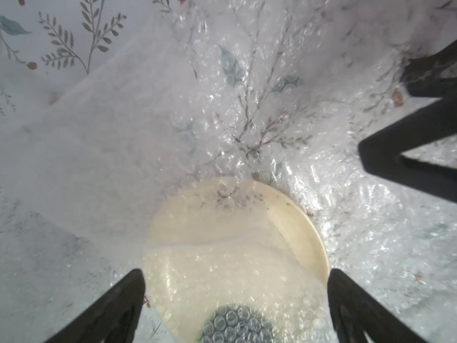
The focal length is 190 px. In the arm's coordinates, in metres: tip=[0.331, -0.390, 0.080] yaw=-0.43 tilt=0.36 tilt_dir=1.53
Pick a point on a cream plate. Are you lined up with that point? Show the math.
Cream plate: pixel (239, 225)
Going straight down, the gripper lands at: (250, 222)
Offset right in the picture ≈ -0.010 m
Offset up in the picture ≈ -0.003 m
Picture right, in the arm's axes = (cos(yaw), sin(yaw)) = (cos(-0.43), sin(-0.43)) = (0.909, -0.417)
Picture up, in the arm's axes = (-sin(yaw), cos(yaw)) = (0.417, 0.909)
Move = offset right × picture right + offset up × picture up = -0.010 × (0.909, -0.417) + (-0.003) × (0.417, 0.909) = (-0.010, 0.001) m
New position = tip + move = (0.331, -0.390) + (-0.010, 0.001) = (0.321, -0.389) m
Length of the move = √((-0.010)² + 0.001²) = 0.010 m
Lined up (within 0.02 m)? 0.010 < 0.02, so yes
